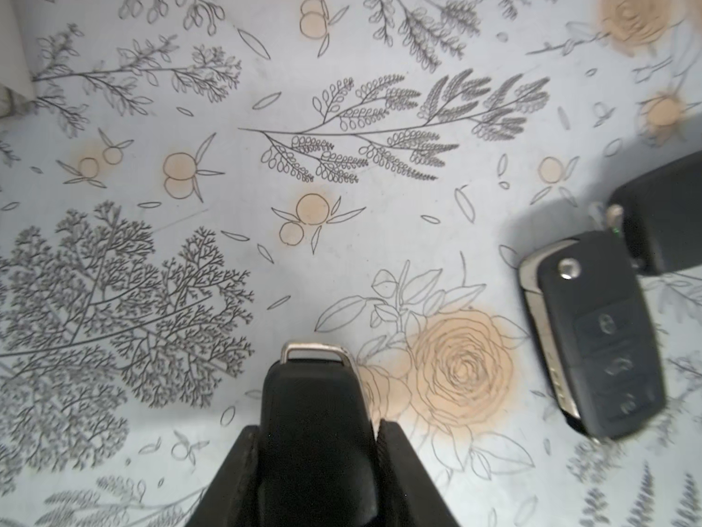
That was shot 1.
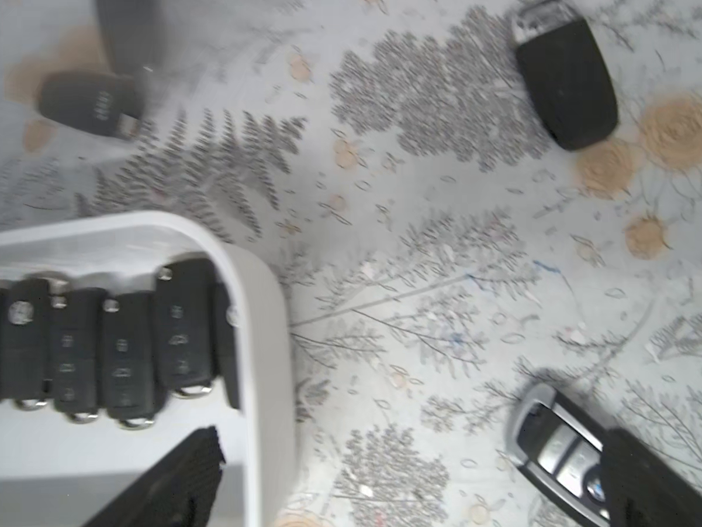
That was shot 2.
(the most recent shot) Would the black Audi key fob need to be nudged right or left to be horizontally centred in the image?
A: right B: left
B: left
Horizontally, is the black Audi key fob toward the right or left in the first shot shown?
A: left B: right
B: right
